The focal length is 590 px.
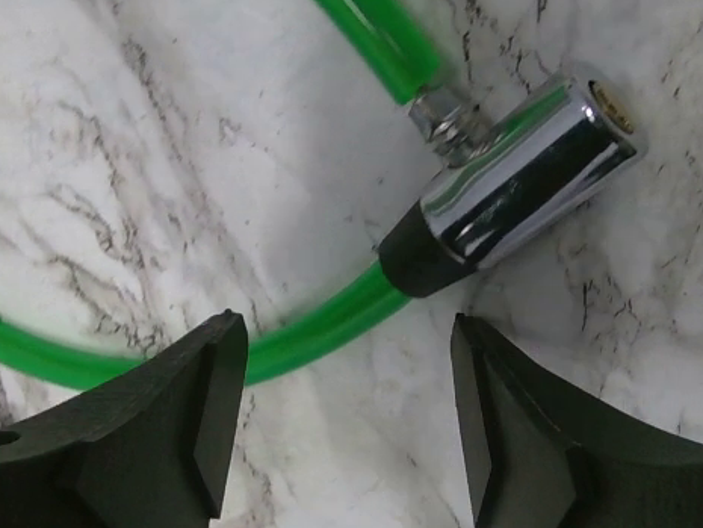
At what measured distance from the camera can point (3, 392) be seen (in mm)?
253

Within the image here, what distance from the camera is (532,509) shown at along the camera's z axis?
0.077 metres

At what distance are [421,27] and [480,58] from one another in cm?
1.3

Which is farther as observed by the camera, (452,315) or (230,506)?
(230,506)

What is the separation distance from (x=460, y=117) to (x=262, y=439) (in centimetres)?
14.1

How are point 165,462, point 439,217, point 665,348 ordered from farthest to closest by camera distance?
point 665,348, point 439,217, point 165,462

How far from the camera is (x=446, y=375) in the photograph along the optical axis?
16.5cm

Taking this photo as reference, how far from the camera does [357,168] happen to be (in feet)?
0.461

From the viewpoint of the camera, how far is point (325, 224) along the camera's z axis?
152mm

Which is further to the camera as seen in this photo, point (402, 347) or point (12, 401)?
point (12, 401)

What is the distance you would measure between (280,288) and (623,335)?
91 millimetres

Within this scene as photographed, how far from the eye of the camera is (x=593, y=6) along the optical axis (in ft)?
0.348

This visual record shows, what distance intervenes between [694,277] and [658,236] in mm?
13

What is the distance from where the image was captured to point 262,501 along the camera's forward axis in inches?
9.04

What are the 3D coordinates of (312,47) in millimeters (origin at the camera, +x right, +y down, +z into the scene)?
(-9, -47, 129)

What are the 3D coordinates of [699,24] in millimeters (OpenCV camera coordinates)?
(62, -43, 102)

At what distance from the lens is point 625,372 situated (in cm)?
14.4

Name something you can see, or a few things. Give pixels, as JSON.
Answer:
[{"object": "green cable lock", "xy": [340, 2]}]
